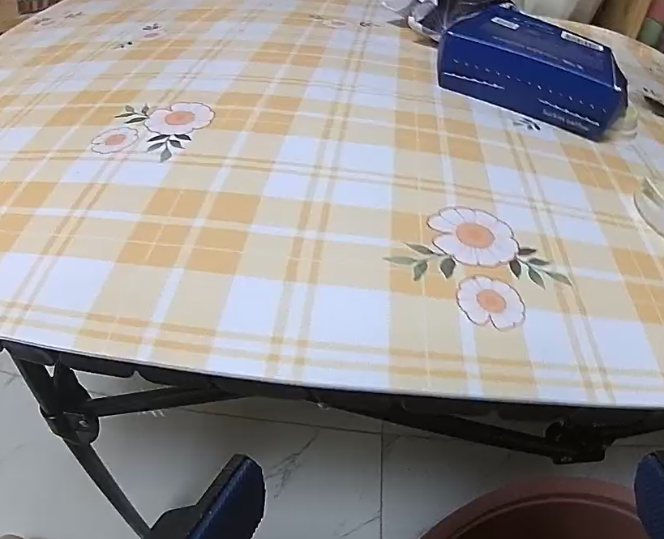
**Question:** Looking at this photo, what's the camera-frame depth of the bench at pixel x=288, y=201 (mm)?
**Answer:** 211 mm

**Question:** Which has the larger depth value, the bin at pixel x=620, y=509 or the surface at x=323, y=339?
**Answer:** the bin at pixel x=620, y=509

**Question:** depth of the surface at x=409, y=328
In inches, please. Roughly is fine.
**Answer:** 6 in

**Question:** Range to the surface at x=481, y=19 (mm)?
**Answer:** 351 mm

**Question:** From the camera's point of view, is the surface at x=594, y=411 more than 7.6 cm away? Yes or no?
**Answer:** yes

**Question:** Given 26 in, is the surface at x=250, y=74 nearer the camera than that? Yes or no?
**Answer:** yes

